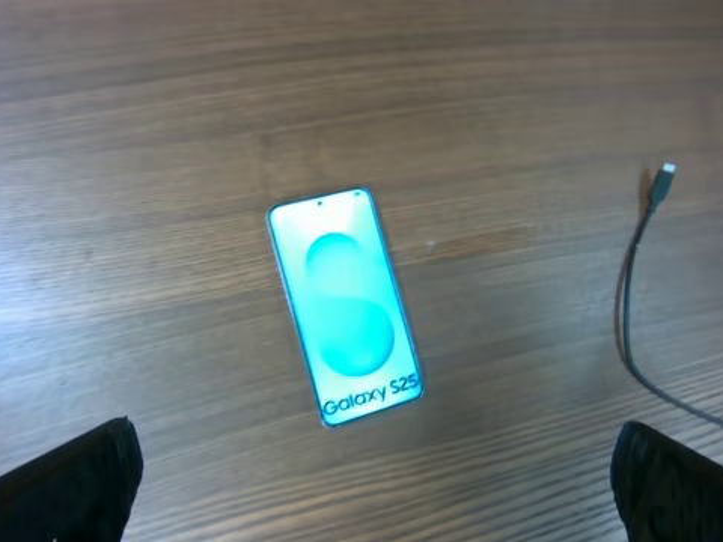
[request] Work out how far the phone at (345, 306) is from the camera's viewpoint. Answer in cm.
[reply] roughly 31.7 cm
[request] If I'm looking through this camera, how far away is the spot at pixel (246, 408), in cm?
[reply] roughly 30.6 cm
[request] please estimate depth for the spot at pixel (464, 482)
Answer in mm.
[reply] roughly 328 mm
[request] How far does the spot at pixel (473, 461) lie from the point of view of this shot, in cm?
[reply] roughly 33.0 cm
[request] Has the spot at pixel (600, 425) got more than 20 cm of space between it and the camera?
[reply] yep
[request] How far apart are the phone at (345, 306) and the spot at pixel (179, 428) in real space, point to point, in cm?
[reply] roughly 12.4 cm
